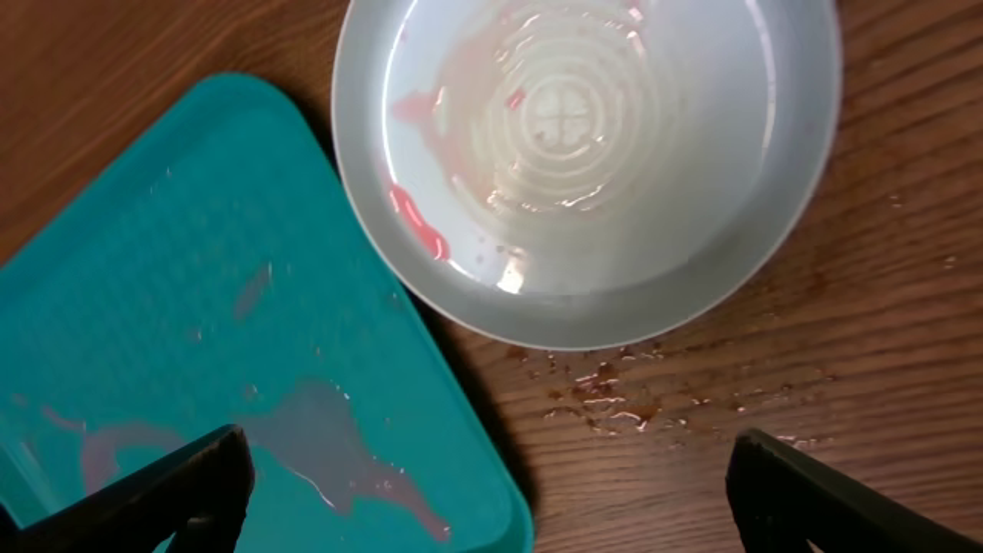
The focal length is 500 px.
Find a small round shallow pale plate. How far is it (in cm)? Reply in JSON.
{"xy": [581, 139], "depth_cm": 20.4}
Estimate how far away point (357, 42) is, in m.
0.196
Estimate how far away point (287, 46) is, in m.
0.239
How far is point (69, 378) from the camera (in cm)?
34.8
